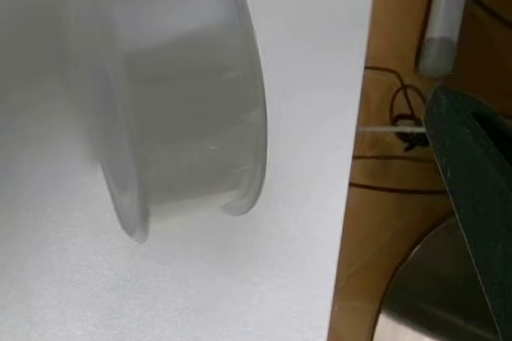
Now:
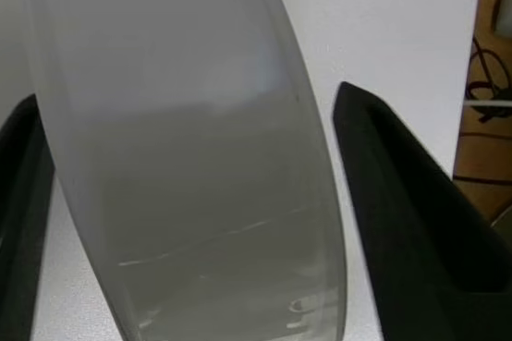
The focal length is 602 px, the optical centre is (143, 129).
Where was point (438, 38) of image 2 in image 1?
[344, 33]
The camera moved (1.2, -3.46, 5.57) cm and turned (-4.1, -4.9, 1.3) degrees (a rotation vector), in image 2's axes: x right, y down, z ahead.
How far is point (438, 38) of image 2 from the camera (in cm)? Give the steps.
In image 1: (344, 33)
Lens distortion: small
With the camera's turn undone = (344, 33) rotated by (4.1, 4.9, -1.3) degrees = (404, -21)
Disparity in y = -21 - 38 = -59 px
Pixels from centre = -21 - 129 = -150 px
Depth = (focal length × move down - pixels from centre × move ahead) / disparity = (602 × (-3.46) - (-150) × 5.57) / (-59) = (-2082.92 - (-835.5)) / (-59) = -1247.42 / (-59) = 21.1 cm
